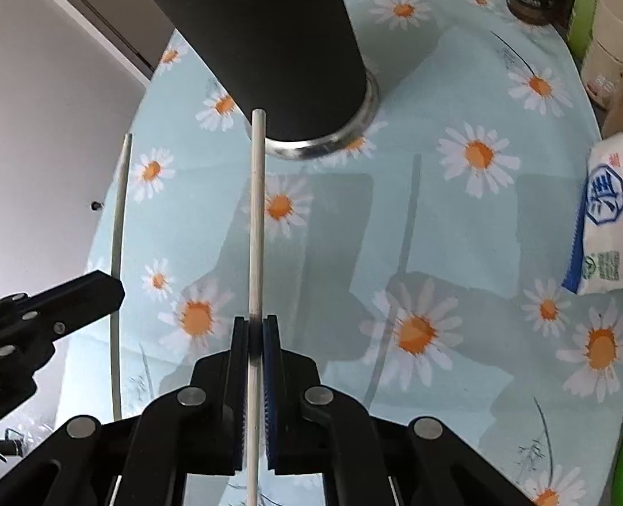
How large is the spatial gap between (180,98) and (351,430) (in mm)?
368

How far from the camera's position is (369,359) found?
8.28 inches

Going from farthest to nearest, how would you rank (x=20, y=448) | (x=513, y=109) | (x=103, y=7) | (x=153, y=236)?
(x=103, y=7)
(x=20, y=448)
(x=153, y=236)
(x=513, y=109)

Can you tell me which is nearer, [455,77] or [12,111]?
[455,77]

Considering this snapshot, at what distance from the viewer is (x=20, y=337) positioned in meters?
0.095

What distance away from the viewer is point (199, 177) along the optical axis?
0.292 meters

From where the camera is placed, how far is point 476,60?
25.0 centimetres

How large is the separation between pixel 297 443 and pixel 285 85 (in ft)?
0.646

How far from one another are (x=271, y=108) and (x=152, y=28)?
4.928ft

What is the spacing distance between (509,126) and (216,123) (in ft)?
0.837

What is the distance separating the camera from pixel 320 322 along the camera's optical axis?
226mm

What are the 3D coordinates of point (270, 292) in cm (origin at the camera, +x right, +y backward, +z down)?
(-2.8, -24.1, 2.7)

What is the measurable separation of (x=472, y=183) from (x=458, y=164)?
0.017 m

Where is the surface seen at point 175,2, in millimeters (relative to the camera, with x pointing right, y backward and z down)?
(-64, -138, -130)

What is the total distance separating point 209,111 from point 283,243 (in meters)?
0.167

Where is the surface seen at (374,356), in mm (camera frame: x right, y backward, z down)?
(40, -210, 63)

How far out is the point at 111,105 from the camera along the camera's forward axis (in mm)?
1406

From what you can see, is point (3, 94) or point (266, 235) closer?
point (266, 235)

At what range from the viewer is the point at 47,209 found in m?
1.159

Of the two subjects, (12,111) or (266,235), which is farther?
(12,111)

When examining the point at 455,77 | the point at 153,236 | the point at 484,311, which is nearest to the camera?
the point at 484,311

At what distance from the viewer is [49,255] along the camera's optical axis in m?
1.194

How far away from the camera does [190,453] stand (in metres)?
0.064
